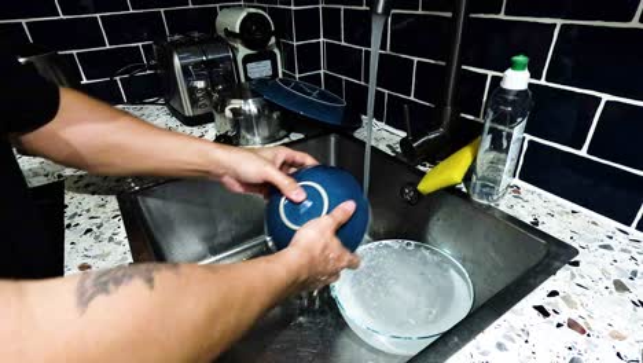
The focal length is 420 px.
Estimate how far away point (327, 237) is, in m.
0.481
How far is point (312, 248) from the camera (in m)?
0.465
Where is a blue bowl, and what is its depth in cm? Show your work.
Pixel: (316, 206)
Endpoints: (265, 217), (363, 195)
Apparent size = √((363 − 265)² + (217 − 195)²) = 100 px
Actual size ≈ 12.8 cm
Depth = focal length × actual size / apparent size = 420 × 12.8 / 100 = 53.8 cm
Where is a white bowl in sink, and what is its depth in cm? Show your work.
Pixel: (403, 294)
Endpoints: (335, 300), (473, 290)
Apparent size = √((473 − 335)² + (300 − 290)²) = 138 px
Actual size ≈ 21.9 cm
Depth = focal length × actual size / apparent size = 420 × 21.9 / 138 = 66.7 cm
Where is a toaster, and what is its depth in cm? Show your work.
Pixel: (194, 74)
Endpoints: (193, 125), (195, 33)
Apparent size = √((195 − 193)² + (125 − 33)²) = 92 px
Actual size ≈ 20.1 cm
Depth = focal length × actual size / apparent size = 420 × 20.1 / 92 = 91.8 cm
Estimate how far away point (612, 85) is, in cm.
54.2
